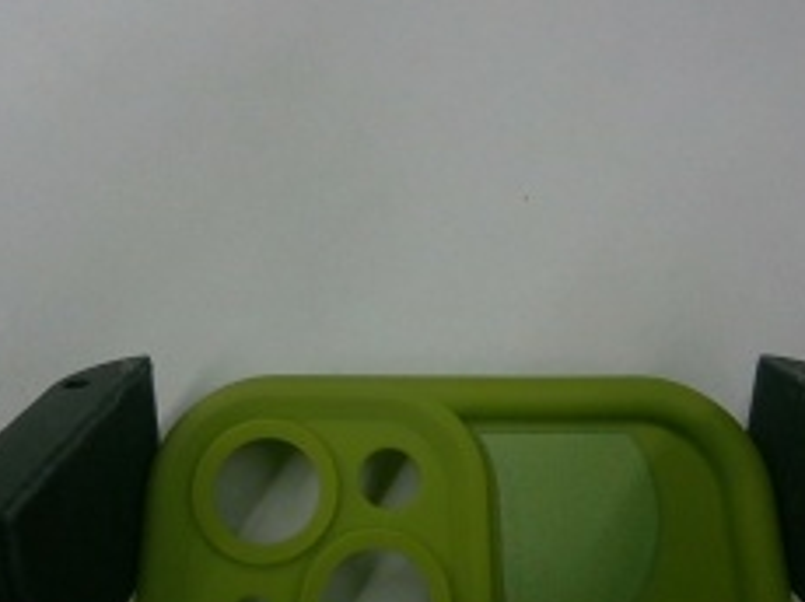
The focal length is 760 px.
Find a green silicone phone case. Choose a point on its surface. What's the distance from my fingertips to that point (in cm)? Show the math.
Where the fingertips would meet: at (453, 398), depth ≈ 11.4 cm
Green silicone phone case: at (463, 568), depth ≈ 7.9 cm
Forward = object depth - fingertip depth = 7.9 - 11.4 = -3.5 cm
Right of the fingertips ≈ -0.2 cm
Down from the fingertips ≈ 1.6 cm
Total distance = √(forward² + right² + down²) = √((-3.5)² + (-0.2)² + 1.6²) = 3.9 cm
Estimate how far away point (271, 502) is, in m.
0.088
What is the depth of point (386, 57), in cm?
13.0
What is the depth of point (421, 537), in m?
0.080
